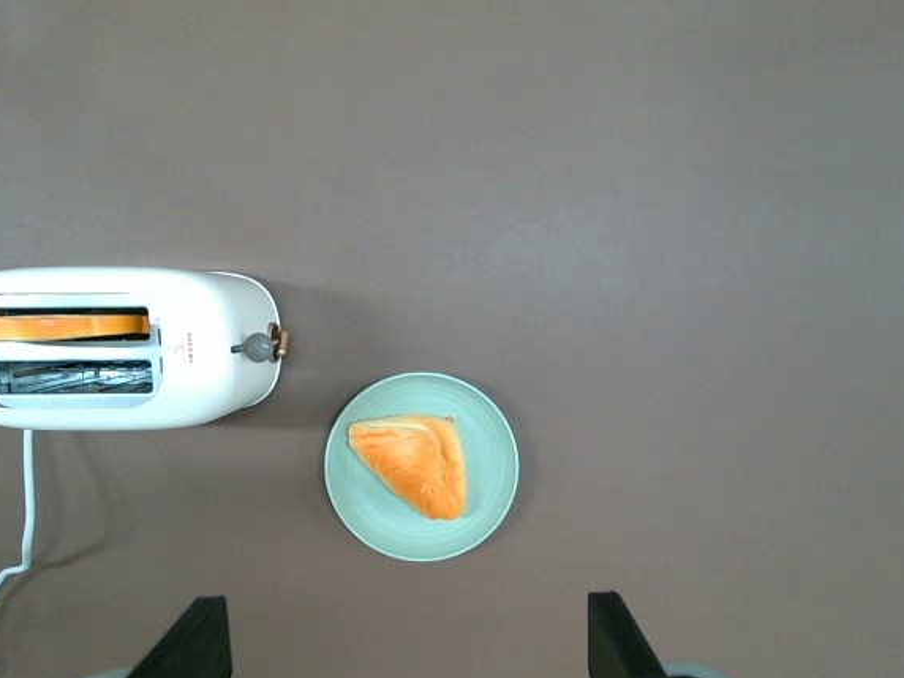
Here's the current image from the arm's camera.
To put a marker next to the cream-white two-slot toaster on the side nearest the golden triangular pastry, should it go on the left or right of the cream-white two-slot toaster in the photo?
Right

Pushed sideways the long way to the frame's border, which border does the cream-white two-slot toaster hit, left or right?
Right

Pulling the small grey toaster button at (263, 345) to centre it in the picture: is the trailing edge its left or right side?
Left

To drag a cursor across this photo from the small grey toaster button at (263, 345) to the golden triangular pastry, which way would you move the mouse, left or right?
Right

